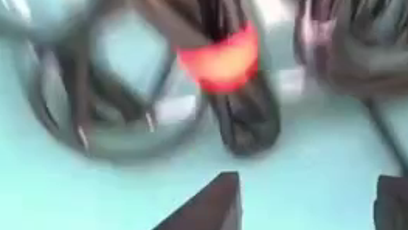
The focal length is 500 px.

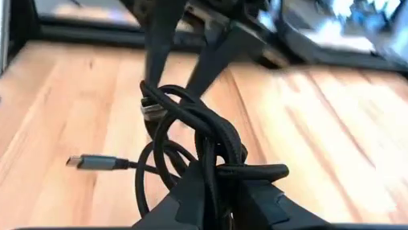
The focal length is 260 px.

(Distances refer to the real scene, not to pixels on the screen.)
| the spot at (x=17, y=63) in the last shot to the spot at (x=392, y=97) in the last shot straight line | 62.3 cm |
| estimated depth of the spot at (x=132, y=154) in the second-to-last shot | 24.1 cm |
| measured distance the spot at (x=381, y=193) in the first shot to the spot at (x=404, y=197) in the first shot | 0.9 cm |
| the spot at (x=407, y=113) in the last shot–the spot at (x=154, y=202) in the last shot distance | 45.1 cm |
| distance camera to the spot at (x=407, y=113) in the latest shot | 44.8 cm |
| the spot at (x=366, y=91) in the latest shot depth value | 48.4 cm |
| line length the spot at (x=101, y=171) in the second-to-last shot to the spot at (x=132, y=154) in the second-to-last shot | 1.6 cm |
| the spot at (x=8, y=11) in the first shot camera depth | 22.4 cm |
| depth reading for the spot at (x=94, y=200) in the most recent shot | 22.6 cm |
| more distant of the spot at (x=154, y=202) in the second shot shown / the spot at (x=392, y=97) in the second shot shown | the spot at (x=392, y=97) in the second shot shown |
